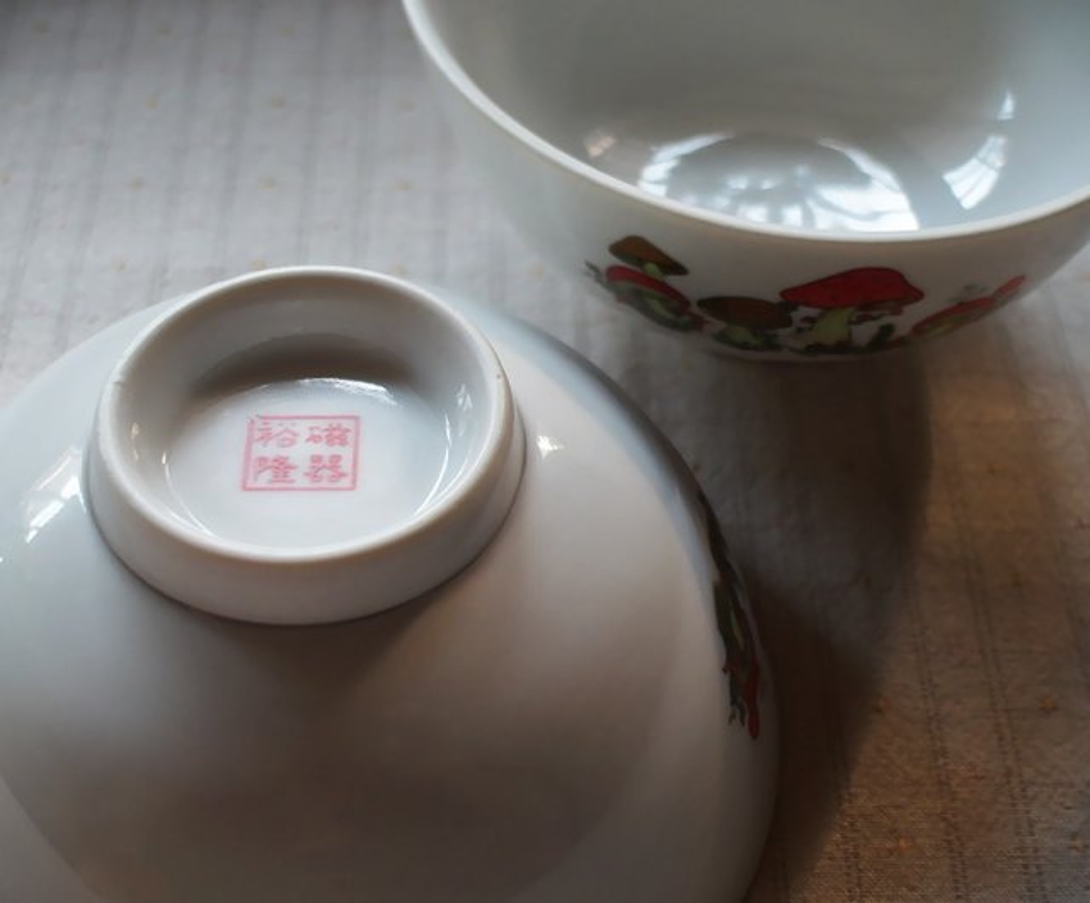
> What is the distance between the camera and the red maker's mark stamp at (300, 454)? A rough figure will do.
Around 0.25 m
